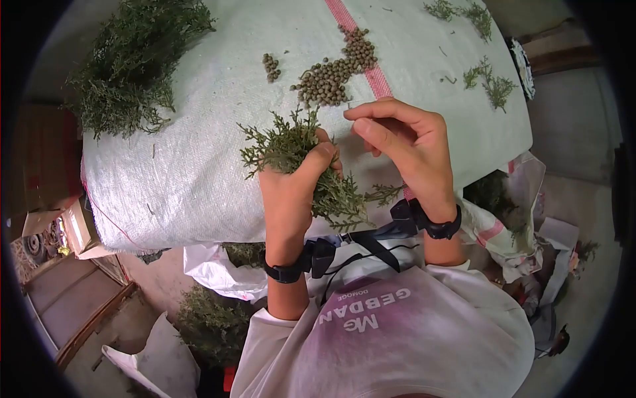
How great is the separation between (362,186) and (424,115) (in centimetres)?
13.3

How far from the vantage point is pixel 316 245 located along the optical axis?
0.260 m

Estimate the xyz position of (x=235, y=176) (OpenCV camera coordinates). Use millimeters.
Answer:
(-109, -24, 257)

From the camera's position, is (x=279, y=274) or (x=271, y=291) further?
(x=271, y=291)

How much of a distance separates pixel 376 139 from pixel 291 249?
15.8 centimetres

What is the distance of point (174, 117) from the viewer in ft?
0.768

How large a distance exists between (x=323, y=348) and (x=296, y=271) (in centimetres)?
11.2

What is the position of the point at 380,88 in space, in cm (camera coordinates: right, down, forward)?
(9.0, -15.1, 25.2)

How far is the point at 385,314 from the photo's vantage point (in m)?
0.231

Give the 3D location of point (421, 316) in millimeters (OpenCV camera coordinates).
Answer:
(132, 155, 201)

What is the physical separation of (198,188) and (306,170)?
176 millimetres

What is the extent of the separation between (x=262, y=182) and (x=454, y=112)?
32.0 cm

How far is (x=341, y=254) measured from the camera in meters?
0.368

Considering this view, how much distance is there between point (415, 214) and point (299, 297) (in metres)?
0.224

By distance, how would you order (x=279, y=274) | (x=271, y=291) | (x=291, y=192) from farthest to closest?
(x=271, y=291)
(x=279, y=274)
(x=291, y=192)

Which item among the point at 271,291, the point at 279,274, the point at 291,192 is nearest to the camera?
the point at 291,192

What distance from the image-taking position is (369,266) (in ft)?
1.229

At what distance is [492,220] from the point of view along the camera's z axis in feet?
1.036

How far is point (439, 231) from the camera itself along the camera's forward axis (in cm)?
22.5

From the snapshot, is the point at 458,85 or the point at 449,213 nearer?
the point at 449,213

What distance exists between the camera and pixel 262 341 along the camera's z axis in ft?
0.846

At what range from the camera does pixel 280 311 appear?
0.972 feet
